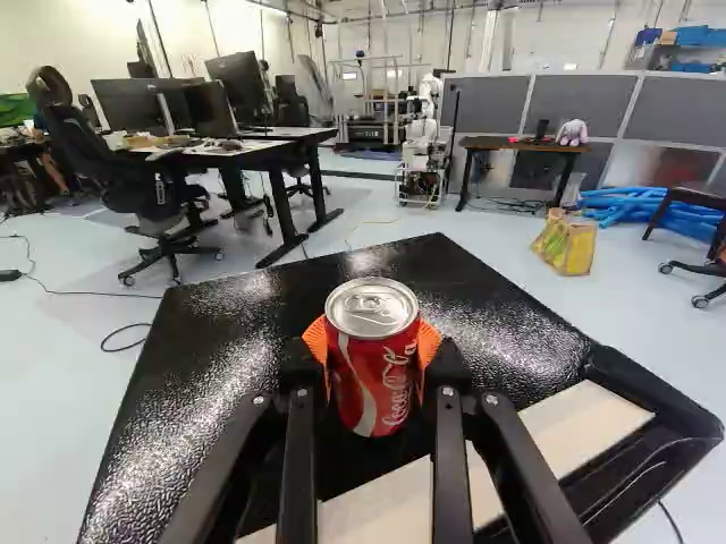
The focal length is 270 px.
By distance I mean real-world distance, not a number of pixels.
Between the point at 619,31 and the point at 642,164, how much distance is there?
541.4 centimetres

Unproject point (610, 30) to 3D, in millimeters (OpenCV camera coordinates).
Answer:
(4858, -5191, 5246)

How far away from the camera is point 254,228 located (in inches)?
101.73

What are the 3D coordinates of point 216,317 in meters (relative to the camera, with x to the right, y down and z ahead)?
(-0.197, 0.044, 0.338)

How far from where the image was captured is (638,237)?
2.28 m

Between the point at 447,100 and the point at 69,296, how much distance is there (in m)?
3.57

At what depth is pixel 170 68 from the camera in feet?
15.00

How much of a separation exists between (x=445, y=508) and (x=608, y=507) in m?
0.20

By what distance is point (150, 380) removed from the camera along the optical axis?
0.862 feet

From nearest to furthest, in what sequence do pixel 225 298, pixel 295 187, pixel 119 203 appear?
pixel 225 298 → pixel 119 203 → pixel 295 187

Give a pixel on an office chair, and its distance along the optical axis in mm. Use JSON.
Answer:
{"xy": [115, 175], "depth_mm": 1444}

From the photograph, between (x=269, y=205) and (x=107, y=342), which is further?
(x=269, y=205)

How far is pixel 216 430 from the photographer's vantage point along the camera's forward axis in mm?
222

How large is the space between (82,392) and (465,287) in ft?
5.36

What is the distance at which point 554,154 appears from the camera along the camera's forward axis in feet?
8.72

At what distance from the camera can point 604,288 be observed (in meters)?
1.70

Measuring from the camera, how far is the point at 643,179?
8.578 ft

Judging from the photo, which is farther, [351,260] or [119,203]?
[119,203]

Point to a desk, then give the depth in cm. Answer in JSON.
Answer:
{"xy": [272, 158], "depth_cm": 152.3}

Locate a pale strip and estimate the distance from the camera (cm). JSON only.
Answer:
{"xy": [584, 426], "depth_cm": 21.7}

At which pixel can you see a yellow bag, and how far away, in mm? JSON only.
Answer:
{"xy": [567, 245], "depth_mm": 1771}
